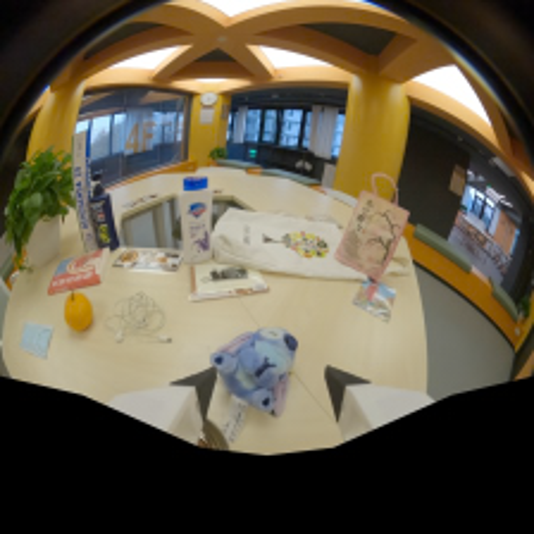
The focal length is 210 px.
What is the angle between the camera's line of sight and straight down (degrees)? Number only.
55

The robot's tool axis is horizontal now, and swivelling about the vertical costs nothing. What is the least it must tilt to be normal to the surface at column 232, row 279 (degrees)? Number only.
89

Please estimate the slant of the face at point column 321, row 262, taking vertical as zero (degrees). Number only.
88

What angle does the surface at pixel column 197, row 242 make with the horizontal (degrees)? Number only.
87

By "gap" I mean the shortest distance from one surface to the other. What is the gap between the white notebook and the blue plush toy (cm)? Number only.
14.0

